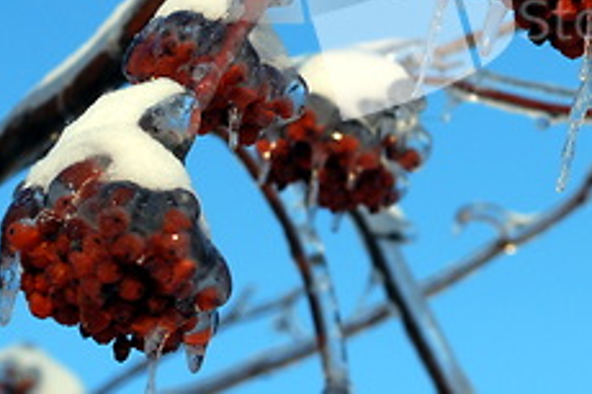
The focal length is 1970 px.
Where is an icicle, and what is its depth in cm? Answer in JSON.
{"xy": [580, 109], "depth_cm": 68.2}
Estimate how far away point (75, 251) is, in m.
0.59
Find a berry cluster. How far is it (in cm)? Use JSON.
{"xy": [117, 230], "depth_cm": 58.6}
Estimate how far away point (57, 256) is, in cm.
59.5
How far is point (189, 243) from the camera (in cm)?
59.0
